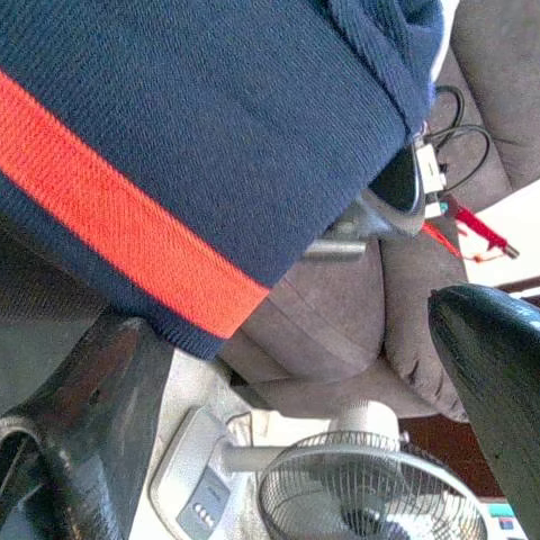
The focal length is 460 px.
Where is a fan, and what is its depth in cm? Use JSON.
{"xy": [357, 495], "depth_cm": 67.4}
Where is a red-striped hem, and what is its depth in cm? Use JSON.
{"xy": [99, 215], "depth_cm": 8.0}
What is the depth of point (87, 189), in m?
0.078
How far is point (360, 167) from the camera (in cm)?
9.6
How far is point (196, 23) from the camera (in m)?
0.076
